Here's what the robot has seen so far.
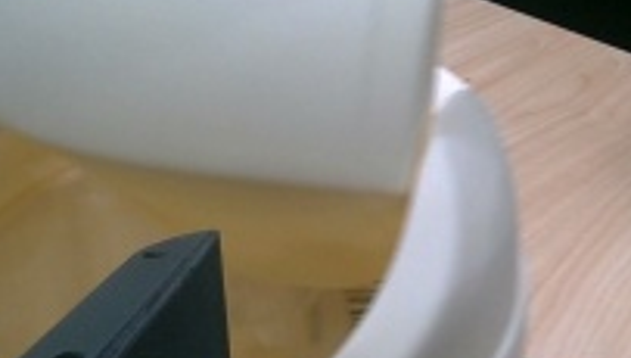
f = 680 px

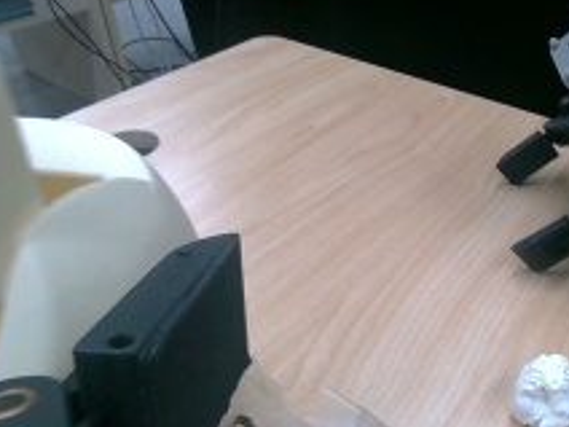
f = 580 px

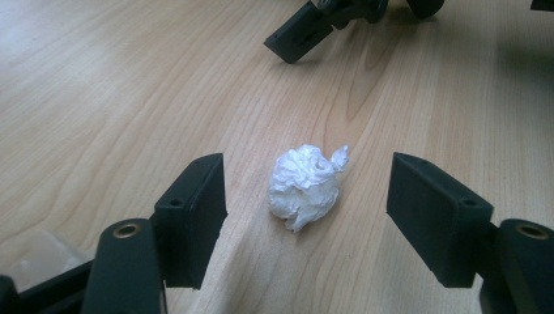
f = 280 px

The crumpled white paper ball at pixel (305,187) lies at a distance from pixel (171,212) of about 0.061m.
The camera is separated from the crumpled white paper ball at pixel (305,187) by 0.116m.
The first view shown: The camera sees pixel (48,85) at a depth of 0.126m.
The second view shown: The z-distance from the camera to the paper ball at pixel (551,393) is 0.241m.
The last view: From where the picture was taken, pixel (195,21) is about 0.225m away.
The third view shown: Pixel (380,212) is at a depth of 0.141m.
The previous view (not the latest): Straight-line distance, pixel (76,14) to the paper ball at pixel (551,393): 1.632m.
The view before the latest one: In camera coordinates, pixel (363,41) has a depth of 1.209m.
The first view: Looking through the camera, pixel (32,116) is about 0.130m away.
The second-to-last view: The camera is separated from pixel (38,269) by 0.106m.
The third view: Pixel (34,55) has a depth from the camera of 0.198m.
